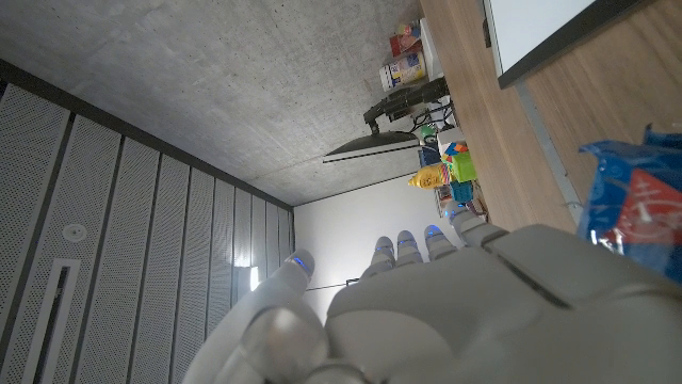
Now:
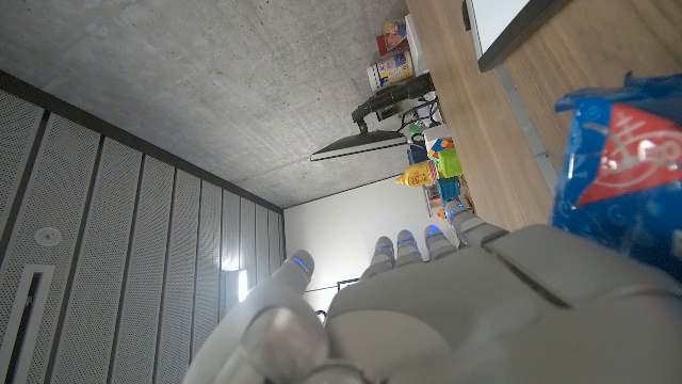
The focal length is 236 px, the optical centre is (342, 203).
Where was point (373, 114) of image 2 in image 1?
[384, 115]
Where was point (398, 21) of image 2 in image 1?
[411, 23]
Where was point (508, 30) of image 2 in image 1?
[531, 55]
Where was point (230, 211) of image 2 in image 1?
[242, 209]
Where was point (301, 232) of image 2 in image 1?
[310, 229]
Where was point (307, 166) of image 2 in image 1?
[317, 166]
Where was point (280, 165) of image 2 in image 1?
[291, 164]
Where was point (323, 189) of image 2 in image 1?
[333, 187]
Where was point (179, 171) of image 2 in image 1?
[194, 169]
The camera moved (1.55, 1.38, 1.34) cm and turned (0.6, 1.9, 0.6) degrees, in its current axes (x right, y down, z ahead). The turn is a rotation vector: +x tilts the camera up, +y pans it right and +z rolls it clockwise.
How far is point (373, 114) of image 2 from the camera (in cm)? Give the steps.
Same point in image 1: (384, 115)
Lens distortion: small, but non-square pixels can throw off triangulation
Depth by eye: about 155.0 cm
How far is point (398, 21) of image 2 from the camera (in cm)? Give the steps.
Same point in image 1: (411, 23)
Lens distortion: small, but non-square pixels can throw off triangulation
Depth by eye: about 101.6 cm
